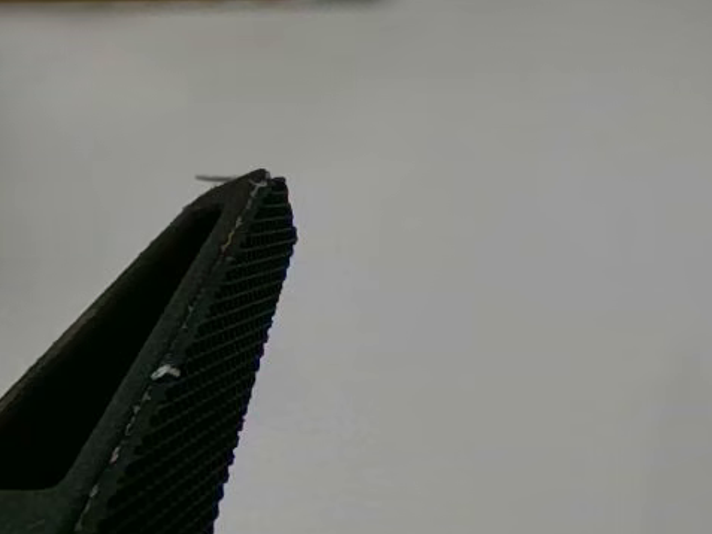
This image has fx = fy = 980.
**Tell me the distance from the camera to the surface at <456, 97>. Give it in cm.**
around 49.3 cm

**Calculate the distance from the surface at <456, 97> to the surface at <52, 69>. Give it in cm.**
around 20.1 cm

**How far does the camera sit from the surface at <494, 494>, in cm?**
around 30.0 cm

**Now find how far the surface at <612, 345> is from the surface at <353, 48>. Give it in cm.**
around 25.4 cm

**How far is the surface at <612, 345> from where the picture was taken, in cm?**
around 35.2 cm

